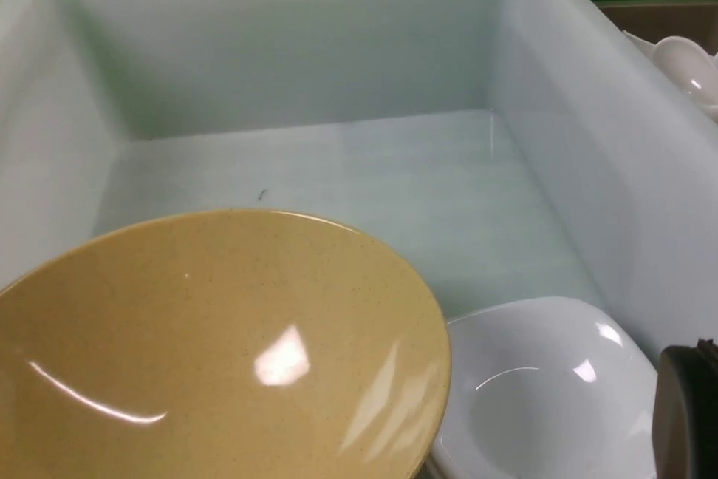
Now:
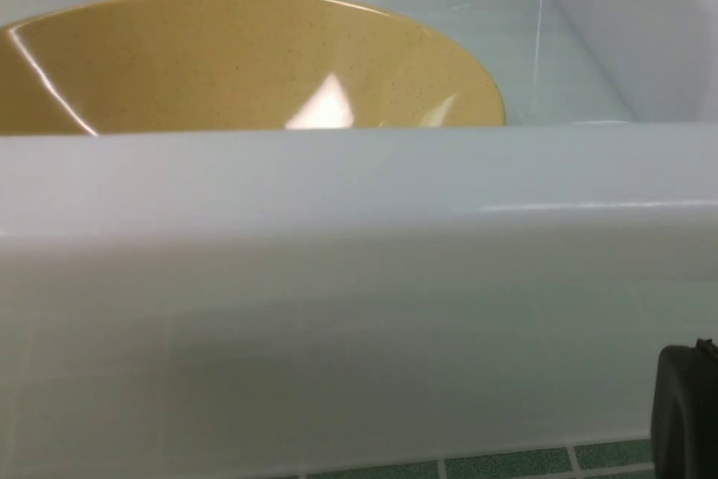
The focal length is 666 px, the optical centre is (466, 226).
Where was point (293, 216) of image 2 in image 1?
out of view
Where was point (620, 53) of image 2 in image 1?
[564, 194]
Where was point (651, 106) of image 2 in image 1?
[594, 255]
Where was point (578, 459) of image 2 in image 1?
out of view
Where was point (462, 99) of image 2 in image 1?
[413, 324]
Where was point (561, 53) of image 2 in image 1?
[512, 186]
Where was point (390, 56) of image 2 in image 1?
[349, 267]
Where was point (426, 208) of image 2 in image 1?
out of view
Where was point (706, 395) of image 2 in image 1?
on the gripper
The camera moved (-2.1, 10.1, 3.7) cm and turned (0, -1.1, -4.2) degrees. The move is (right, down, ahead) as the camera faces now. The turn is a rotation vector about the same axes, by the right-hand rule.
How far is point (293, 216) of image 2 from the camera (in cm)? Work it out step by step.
Same point in image 1: out of view, so can't triangulate
Estimated depth ~ 11.6 cm
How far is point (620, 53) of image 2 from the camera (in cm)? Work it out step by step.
Same point in image 1: (564, 194)
Lens distortion: small
With the camera's turn undone = (564, 194) rotated by (0, 1.1, 4.2) degrees = (579, 202)
Disparity in y = 202 - 53 = 149 px
Pixels from centre = 202 - 226 = -24 px
Depth = (focal length * move down - pixels from centre * move ahead) / disparity = (666 * 10.1 - (-24) * 3.7) / 149 = (6726.6 - (-88.8)) / 149 = 6815.4 / 149 = 45.7 cm
